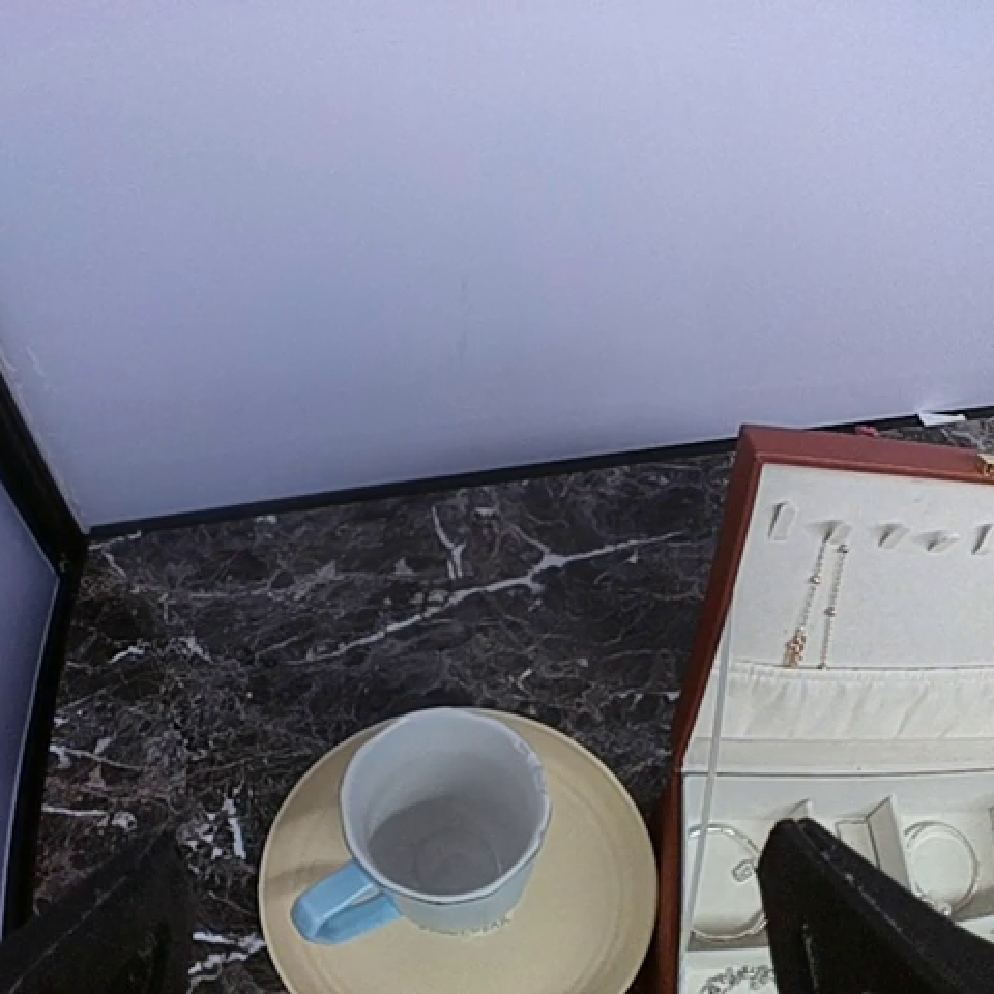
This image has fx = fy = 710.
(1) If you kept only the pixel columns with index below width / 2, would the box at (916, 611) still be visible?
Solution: no
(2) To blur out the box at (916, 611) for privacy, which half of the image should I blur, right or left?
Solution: right
